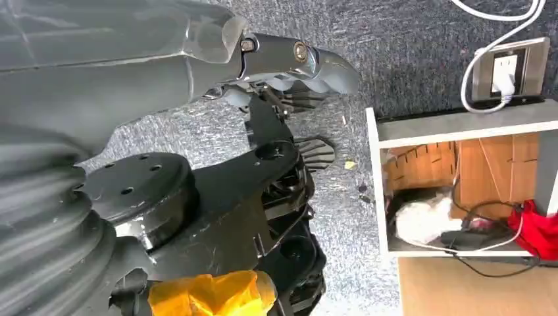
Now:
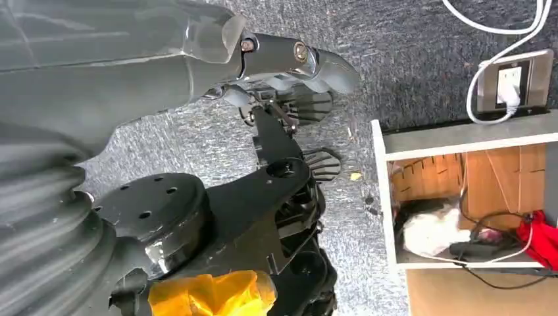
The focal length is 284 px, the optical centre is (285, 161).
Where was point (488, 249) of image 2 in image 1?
[479, 238]
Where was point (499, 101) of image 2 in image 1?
[493, 89]
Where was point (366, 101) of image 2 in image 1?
[361, 89]
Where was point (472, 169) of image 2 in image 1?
[465, 158]
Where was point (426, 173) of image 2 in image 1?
[419, 162]
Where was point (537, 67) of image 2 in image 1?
[533, 55]
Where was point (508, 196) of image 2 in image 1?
[500, 185]
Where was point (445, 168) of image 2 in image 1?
[438, 157]
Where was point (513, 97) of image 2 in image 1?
[508, 85]
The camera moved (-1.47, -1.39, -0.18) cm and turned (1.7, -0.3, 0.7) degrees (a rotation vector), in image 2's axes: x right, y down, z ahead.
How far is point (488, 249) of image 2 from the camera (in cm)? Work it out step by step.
Same point in image 1: (479, 238)
Lens distortion: small
Without the rotation = (479, 238) rotated by (-1.7, 0.3, -0.7) degrees = (484, 245)
Disparity in x = 484 - 488 = -4 px, too small to triangulate
Estimated depth ≈ 84.5 cm
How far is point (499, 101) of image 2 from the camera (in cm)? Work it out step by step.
Same point in image 1: (493, 89)
Lens distortion: small
Without the rotation = (493, 89) rotated by (-1.7, 0.3, -0.7) degrees = (493, 95)
Disparity in x = 493 - 499 = -6 px, too small to triangulate
Estimated depth ≈ 74.6 cm
